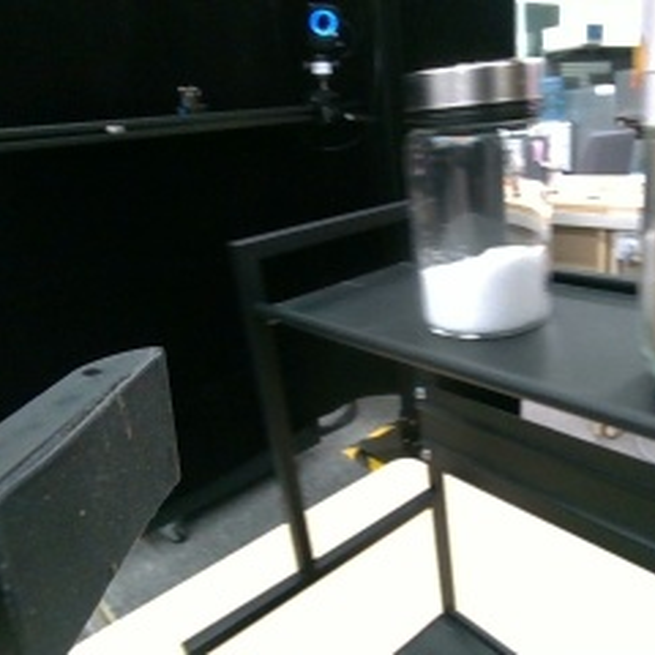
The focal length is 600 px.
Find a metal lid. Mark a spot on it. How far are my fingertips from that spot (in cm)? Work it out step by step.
Where the fingertips would meet: pixel (447, 362), depth ≈ 11.2 cm
Metal lid: pixel (473, 85), depth ≈ 22.1 cm
Ahead = object depth - fingertip depth = 22.1 - 11.2 = 10.9 cm
Right of the fingertips ≈ 1.8 cm
Down from the fingertips ≈ -9.7 cm
Total distance = sqrt(ahead^2 + right^2 + down^2) = sqrt(10.9^2 + 1.8^2 + (-9.7)^2) = 14.7 cm
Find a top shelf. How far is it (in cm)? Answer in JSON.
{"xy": [585, 356], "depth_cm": 20.9}
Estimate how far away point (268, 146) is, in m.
1.403
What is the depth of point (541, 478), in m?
0.344
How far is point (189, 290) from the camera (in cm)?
135.2
